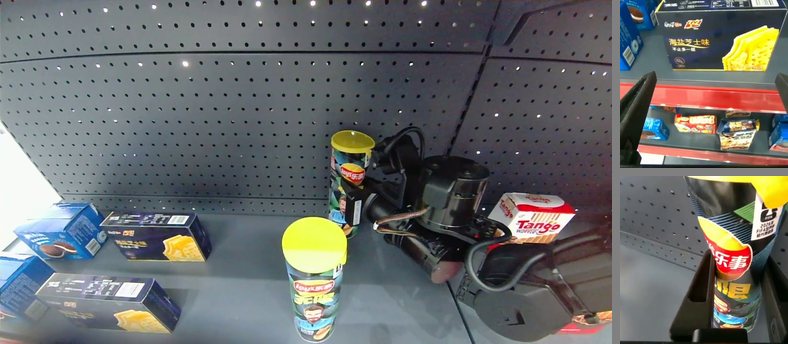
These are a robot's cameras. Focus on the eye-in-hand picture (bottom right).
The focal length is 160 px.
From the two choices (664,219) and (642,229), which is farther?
(642,229)

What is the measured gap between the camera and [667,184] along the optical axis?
0.213 meters

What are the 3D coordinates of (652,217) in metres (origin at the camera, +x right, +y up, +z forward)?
(-0.086, 0.072, 0.280)

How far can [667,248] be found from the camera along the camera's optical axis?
1.071ft

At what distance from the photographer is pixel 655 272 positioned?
381mm

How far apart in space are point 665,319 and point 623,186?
0.231m

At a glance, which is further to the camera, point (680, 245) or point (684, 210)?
point (680, 245)

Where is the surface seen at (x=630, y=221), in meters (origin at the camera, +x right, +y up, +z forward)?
(-0.139, 0.074, 0.322)

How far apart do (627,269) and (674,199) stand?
248 millimetres

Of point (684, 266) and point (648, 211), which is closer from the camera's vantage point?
point (648, 211)

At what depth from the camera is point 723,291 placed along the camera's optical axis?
11.7 centimetres

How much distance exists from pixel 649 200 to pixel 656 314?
0.666ft

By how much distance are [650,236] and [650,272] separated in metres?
0.099

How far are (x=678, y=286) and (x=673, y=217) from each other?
15.1 cm

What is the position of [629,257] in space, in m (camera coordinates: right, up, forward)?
(-0.184, 0.005, 0.419)

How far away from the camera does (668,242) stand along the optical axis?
0.311m

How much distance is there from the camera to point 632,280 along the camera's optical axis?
383 millimetres

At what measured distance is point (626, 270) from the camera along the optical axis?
0.401m

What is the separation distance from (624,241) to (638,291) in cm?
12.9

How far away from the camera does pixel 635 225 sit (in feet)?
1.062

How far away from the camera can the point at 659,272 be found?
37.7cm
